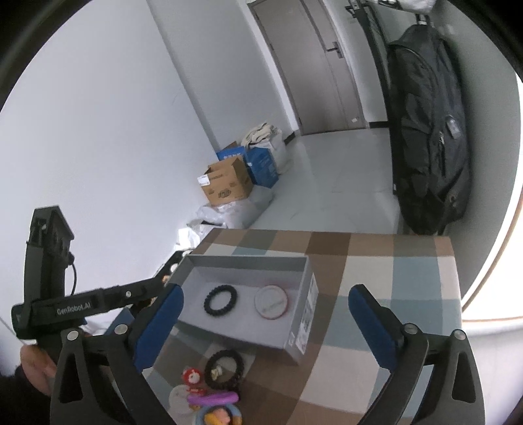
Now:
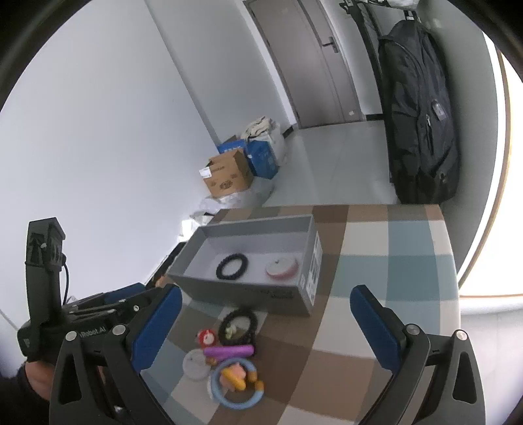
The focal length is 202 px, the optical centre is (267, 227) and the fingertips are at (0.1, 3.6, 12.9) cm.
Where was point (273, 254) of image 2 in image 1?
[265, 290]
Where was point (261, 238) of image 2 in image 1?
[252, 273]
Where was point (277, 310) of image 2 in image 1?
[265, 355]
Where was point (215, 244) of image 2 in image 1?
[204, 273]
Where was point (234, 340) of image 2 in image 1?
[219, 383]
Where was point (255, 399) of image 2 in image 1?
out of view
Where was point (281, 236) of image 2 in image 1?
[273, 274]
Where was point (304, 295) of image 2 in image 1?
[293, 351]
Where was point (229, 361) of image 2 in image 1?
[214, 403]
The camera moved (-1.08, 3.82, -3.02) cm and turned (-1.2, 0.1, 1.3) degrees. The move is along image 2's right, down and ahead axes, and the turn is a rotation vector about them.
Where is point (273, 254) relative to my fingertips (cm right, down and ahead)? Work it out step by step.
In image 1: (265, 290)
Lens distortion: too large to triangulate
Estimated depth ≈ 29.0 cm
Right of the camera = (x − centre x) × depth ÷ focal length = (273 − 267) × 29.0 ÷ 202 = 0.9 cm
Down from the camera = (y − centre y) × depth ÷ focal length = (254 − 227) × 29.0 ÷ 202 = 3.9 cm
Offset = (right, down, depth) − fingertips = (0.9, 3.9, 29.0) − (0.1, 3.6, 12.9) = (0.8, 0.3, 16.1) cm
Would closing now pinch that exact spot? no
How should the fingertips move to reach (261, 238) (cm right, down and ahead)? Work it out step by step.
In image 1: (252, 273)
Lens distortion: small
Corrected for the turn = (252, 273) rotated by (1.2, -0.1, -1.3) degrees = (253, 269)
Disparity in y = 269 − 238 = 31 px
Pixels from centre = 269 − 227 = 42 px
Depth = (focal length × move down − pixels from centre × move ahead) ÷ disparity = (202 × 3.82 − 42 × (-3.02)) ÷ 31 = (771.64 − (-126.84)) ÷ 31 = 898.48 ÷ 31 = 29.0 cm
Right of the camera = (x − centre x) × depth ÷ focal length = (261 − 267) × 29.0 ÷ 202 = -0.9 cm
Down from the camera = (y − centre y) × depth ÷ focal length = (238 − 227) × 29.0 ÷ 202 = 1.6 cm
Offset = (right, down, depth) − fingertips = (-0.9, 1.6, 29.0) − (0.1, 3.6, 12.9) = (-1.0, -2.0, 16.1) cm
Would closing now pinch that exact spot? no
